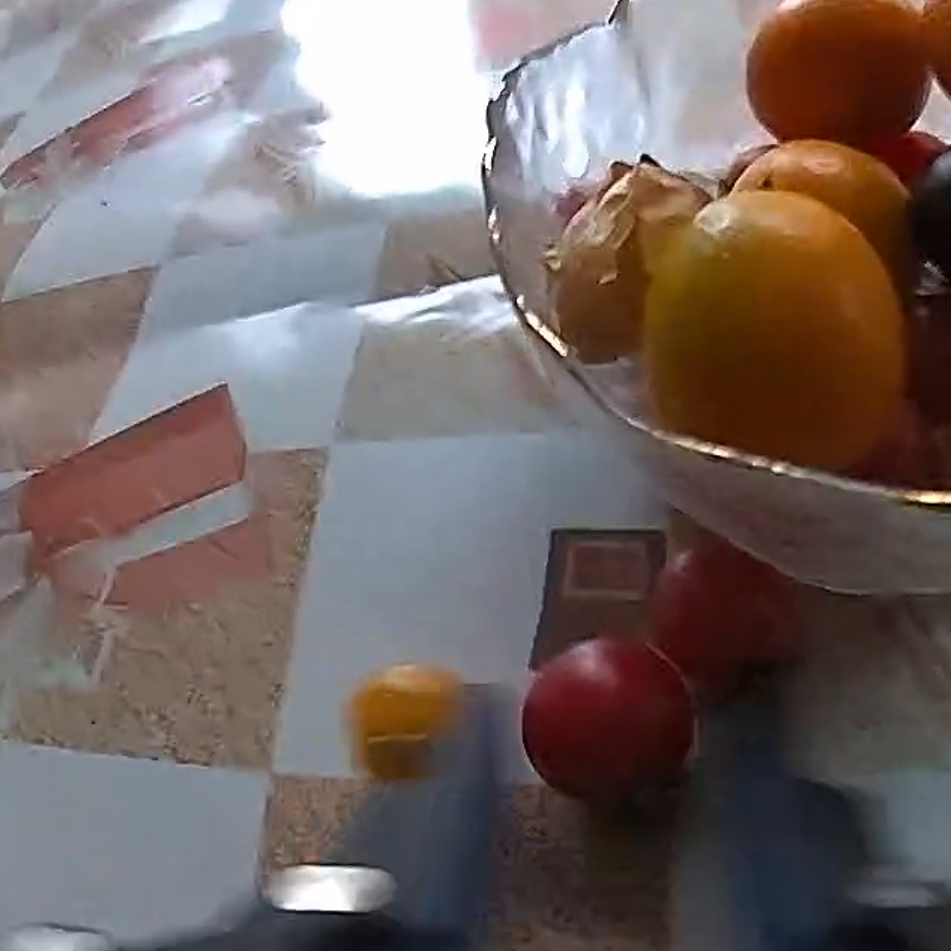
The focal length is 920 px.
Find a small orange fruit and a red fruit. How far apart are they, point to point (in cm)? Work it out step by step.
Small orange fruit: at (769, 334), depth ≈ 10.6 cm
Red fruit: at (612, 727), depth ≈ 11.7 cm
Offset across the image ≈ 5.3 cm
Depth offset = 11.7 - 10.6 = 1.1 cm
Total distance = √(offset across the image² + depth offset²) = √(5.3² + 1.1²) = 5.4 cm
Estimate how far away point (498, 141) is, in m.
0.135
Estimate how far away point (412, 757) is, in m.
0.123
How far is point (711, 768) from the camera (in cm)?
12.8
